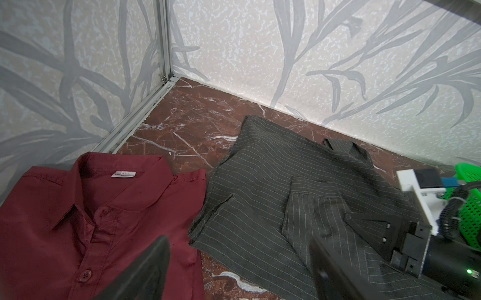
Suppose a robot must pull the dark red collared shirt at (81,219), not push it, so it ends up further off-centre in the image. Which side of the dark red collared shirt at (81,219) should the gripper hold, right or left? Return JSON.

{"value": "left"}

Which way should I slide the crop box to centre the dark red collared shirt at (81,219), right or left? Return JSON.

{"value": "left"}

